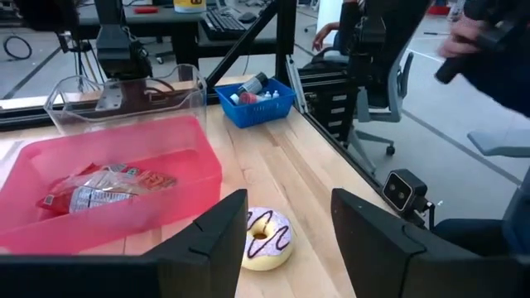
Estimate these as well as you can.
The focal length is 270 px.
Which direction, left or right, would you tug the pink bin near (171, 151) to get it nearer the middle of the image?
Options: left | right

right

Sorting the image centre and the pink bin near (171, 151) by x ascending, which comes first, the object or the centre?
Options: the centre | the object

the object

